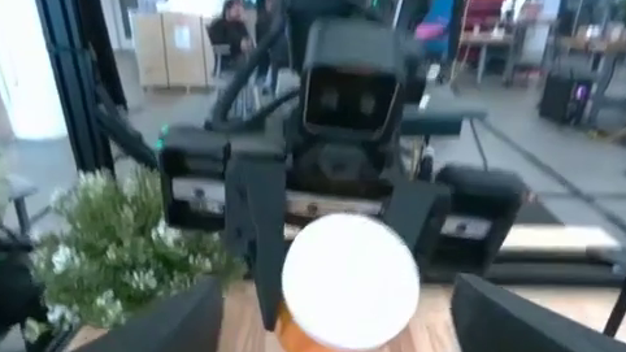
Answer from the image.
Question: If I'm looking through this camera, how far away is the potted plant at [117, 260]? Tell me briefly.
Answer: The depth of the potted plant at [117, 260] is 331 millimeters.

Question: What is the depth value of the white cap? Tell me briefly.
Answer: The estimated depth of the white cap from the camera is 137 millimeters.

Question: Ignore everything else; how wide is the white cap? Tell me briefly.
Answer: For the white cap, the width is 45 millimeters.

